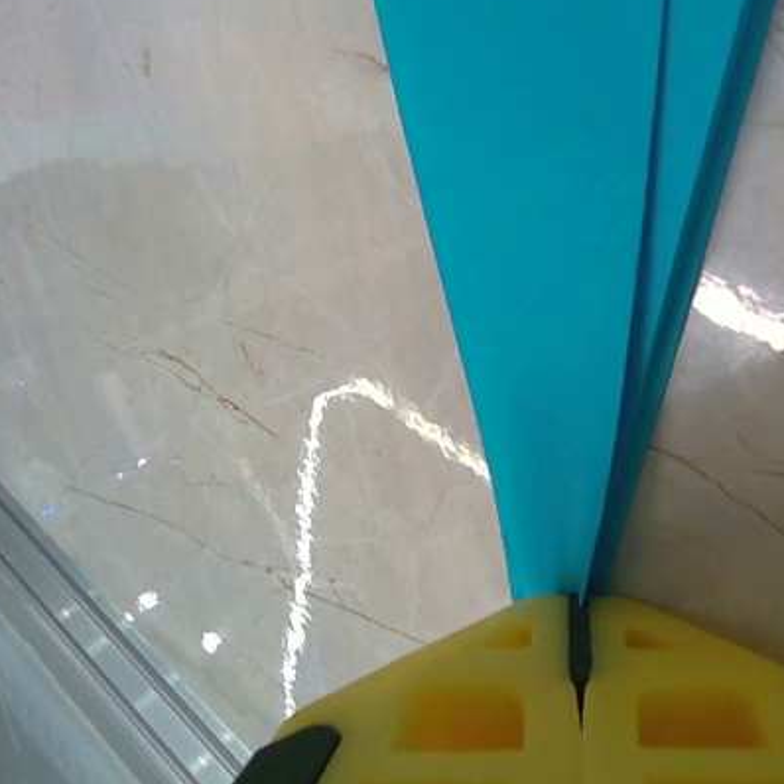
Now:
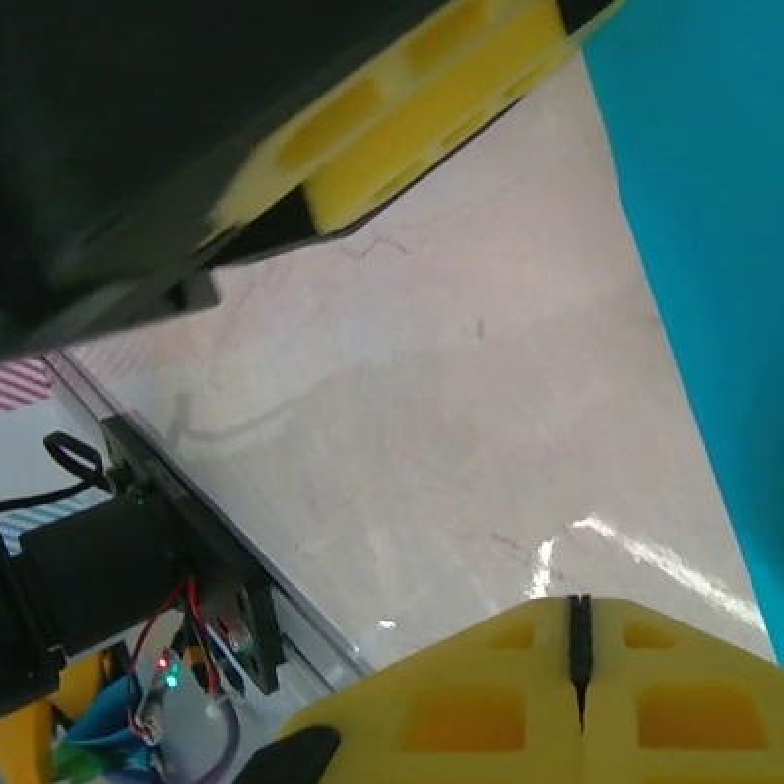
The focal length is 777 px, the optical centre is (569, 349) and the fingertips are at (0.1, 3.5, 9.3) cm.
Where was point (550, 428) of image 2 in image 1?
[229, 211]
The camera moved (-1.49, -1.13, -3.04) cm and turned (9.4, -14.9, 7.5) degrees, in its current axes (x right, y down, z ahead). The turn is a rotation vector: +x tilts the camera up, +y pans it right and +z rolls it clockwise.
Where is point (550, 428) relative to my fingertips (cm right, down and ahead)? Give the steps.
Match in image 1: (229, 211)
Lens distortion: small
Without the rotation = (229, 211) rotated by (-9.4, 14.9, -7.5) degrees = (446, 375)
Disparity in x = 446 − 550 = -104 px
Pixels from centre = 446 − 569 = -123 px
Depth = (focal length × move right − pixels from centre × move ahead) / disparity = (777 × (-1.49) − (-123) × (-3.04)) / (-104) = (-1157.73 − 373.92) / (-104) = -1531.65 / (-104) = 14.7 cm
Right of the camera = (x − centre x) × depth / focal length = (550 − 569) × 14.7 / 777 = -0.4 cm
Down from the camera = (y − centre y) × depth / focal length = (428 − 349) × 14.7 / 777 = 1.5 cm
Offset = (right, down, depth) − fingertips = (-0.4, 1.5, 14.7) − (0.1, 3.5, 9.3) = (-0.5, -2.0, 5.4) cm
If I closed now, would that point be between the fingertips? no
